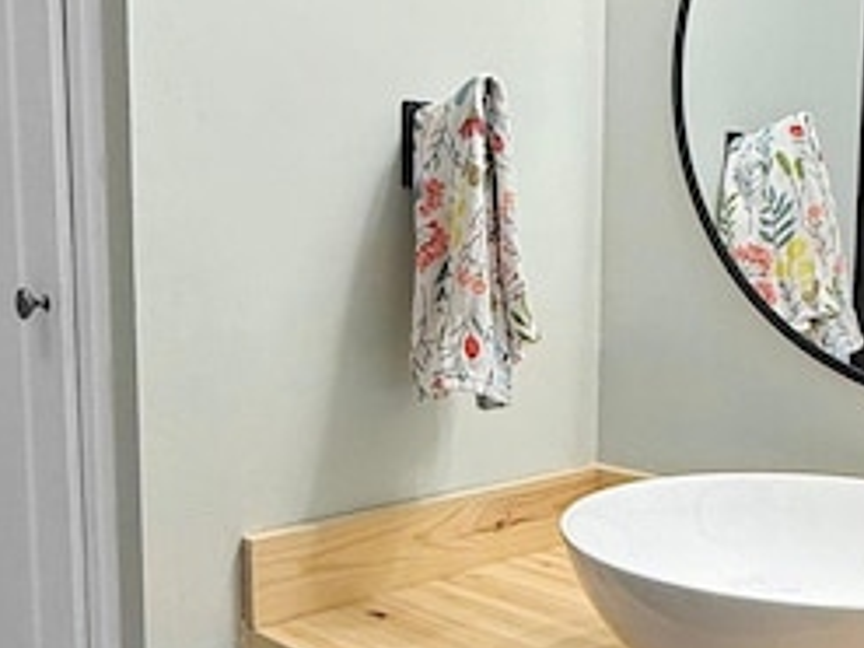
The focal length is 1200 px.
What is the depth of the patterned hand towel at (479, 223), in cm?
124.6
